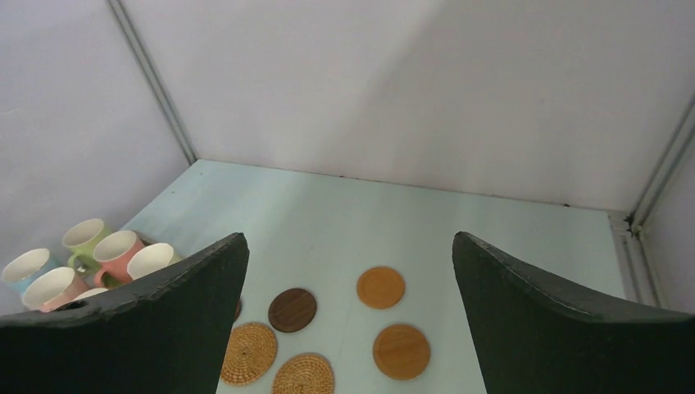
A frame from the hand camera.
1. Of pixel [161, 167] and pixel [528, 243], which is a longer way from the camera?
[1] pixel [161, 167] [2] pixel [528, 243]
[1] pixel [161, 167]
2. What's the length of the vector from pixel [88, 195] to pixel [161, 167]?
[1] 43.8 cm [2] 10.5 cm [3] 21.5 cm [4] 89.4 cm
[3] 21.5 cm
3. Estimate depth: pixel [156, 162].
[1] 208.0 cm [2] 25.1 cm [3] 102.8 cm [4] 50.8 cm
[3] 102.8 cm
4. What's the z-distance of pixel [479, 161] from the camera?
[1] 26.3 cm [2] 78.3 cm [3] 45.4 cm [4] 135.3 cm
[2] 78.3 cm
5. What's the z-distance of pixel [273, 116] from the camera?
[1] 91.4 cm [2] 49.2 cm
[1] 91.4 cm
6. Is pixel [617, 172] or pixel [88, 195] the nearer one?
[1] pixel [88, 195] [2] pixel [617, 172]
[2] pixel [617, 172]
